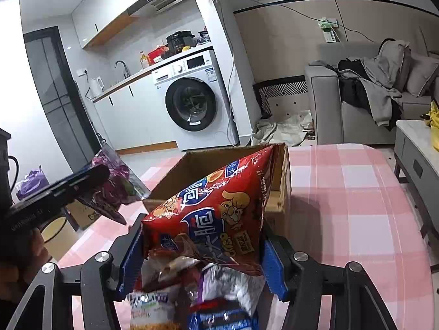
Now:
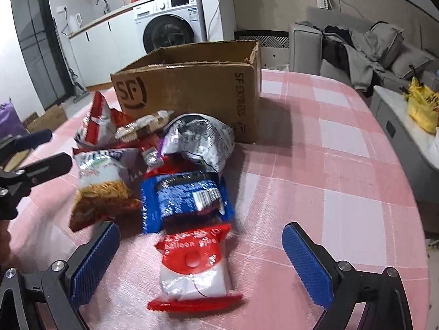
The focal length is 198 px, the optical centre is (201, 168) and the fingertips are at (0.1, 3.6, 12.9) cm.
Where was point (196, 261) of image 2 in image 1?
out of view
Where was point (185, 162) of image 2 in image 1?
[223, 300]
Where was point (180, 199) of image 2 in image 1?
out of view
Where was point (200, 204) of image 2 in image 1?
out of view
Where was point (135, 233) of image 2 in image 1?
out of view
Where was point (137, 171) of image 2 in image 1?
[181, 300]
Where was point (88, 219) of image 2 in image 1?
out of view
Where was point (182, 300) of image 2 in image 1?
out of view
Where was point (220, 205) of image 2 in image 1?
out of view
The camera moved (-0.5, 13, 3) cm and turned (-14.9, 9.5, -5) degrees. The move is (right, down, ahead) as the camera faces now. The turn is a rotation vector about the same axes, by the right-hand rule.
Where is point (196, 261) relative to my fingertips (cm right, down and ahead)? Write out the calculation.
Same point in image 1: out of view, so can't triangulate
Depth by eye ≈ 15.6 cm
Right of the camera ≈ -0.4 cm
Down from the camera ≈ 7.9 cm
From the fingertips = (right, down, depth) - fingertips = (-0.4, 7.9, 15.6) - (0.1, 3.6, 12.9) = (-0.5, 4.3, 2.7) cm
Between the fingers? no
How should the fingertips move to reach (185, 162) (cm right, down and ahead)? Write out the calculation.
Same point in image 1: (223, 300)
Lens distortion: too large to triangulate
Depth by eye ≈ 25.5 cm
Right of the camera = (x - centre x) · depth / focal length = (185 - 201) · 25.5 / 198 = -2.1 cm
Down from the camera = (y - centre y) · depth / focal length = (162 - 168) · 25.5 / 198 = -0.8 cm
From the fingertips = (right, down, depth) - fingertips = (-2.1, -0.8, 25.5) - (0.1, 3.6, 12.9) = (-2.2, -4.4, 12.6) cm
Between the fingers? no
